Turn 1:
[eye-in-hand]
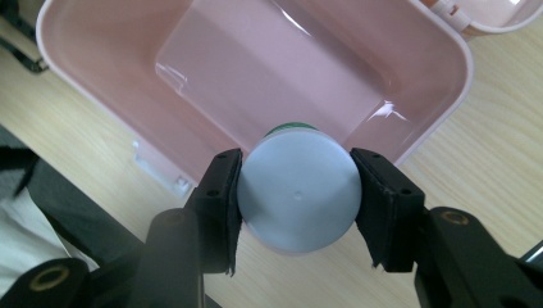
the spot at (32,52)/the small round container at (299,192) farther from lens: spot at (32,52)
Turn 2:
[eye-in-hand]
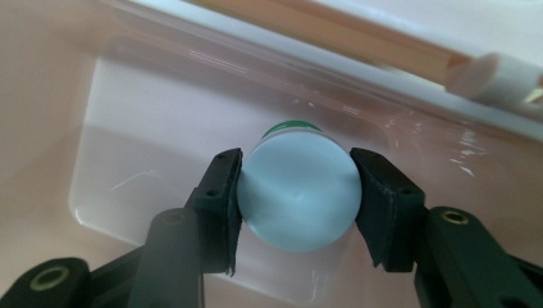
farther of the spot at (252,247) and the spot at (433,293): spot at (252,247)
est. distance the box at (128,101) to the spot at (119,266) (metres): 0.155
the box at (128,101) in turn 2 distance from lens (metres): 0.190
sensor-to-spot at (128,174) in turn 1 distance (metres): 0.313
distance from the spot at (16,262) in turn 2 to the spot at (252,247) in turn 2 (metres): 0.142
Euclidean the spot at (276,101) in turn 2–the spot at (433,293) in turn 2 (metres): 0.139
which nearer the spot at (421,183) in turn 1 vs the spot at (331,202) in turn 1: spot at (331,202) in turn 1
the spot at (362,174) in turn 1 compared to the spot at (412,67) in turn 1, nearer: spot at (362,174) in turn 1
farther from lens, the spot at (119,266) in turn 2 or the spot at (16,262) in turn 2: spot at (16,262) in turn 2
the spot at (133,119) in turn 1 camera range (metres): 0.180
